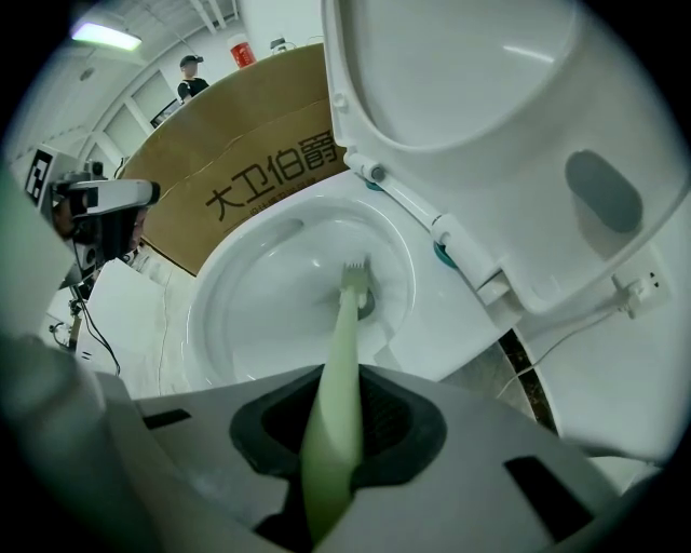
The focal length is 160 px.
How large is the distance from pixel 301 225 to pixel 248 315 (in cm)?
21.5

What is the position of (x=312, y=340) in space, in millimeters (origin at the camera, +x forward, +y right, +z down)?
(317, -67, 118)

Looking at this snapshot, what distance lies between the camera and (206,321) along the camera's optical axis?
0.760 feet

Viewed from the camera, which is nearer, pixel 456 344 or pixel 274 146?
pixel 456 344

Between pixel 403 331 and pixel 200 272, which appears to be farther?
pixel 200 272

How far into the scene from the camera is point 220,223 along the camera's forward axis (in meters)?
0.35

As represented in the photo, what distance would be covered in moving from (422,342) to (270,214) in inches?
12.40

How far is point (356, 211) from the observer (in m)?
0.26

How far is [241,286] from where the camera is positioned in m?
0.31

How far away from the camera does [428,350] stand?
5.07 inches

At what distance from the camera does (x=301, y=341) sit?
0.31m

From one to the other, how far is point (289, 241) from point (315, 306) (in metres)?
0.16

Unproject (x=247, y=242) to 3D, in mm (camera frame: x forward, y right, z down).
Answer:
(286, -190, -78)

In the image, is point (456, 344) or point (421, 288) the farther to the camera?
point (421, 288)

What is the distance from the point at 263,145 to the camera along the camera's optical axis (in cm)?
26.7

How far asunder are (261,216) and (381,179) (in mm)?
227

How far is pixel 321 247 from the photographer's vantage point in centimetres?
34.8
